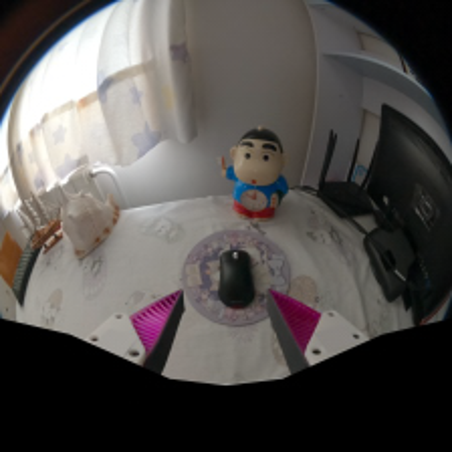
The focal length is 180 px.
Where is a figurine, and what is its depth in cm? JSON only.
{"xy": [259, 186], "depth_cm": 37.8}
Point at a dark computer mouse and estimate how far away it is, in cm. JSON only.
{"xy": [237, 289], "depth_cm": 30.3}
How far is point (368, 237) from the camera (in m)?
0.357
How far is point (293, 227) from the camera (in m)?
0.435
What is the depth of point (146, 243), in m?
0.411
